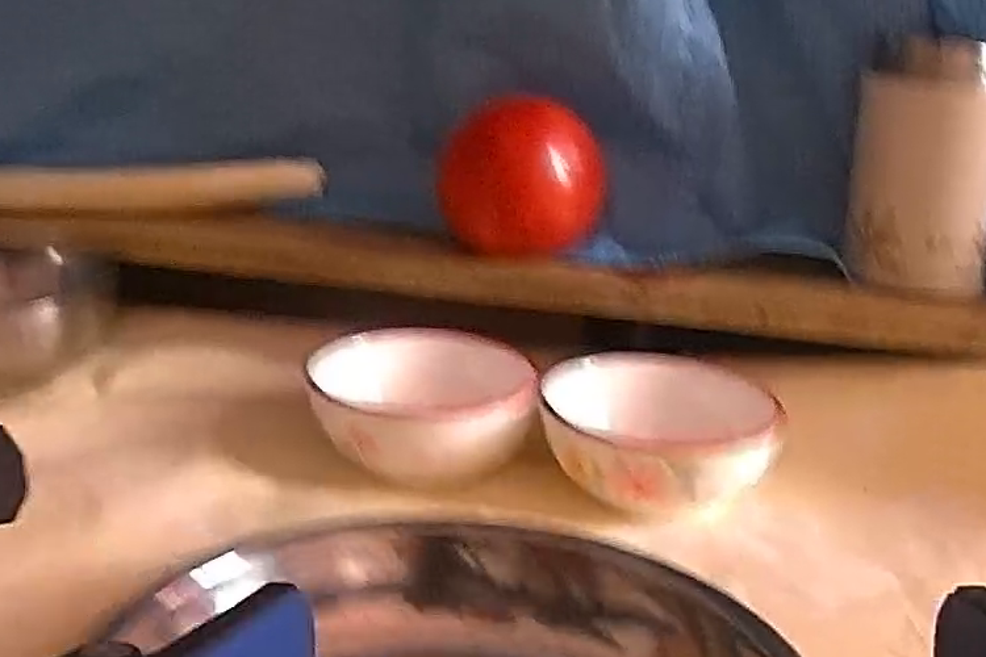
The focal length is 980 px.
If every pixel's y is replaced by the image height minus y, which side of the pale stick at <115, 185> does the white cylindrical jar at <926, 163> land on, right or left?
right
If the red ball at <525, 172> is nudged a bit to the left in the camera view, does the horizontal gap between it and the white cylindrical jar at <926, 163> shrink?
no
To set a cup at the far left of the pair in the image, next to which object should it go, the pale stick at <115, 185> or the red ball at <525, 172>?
the pale stick
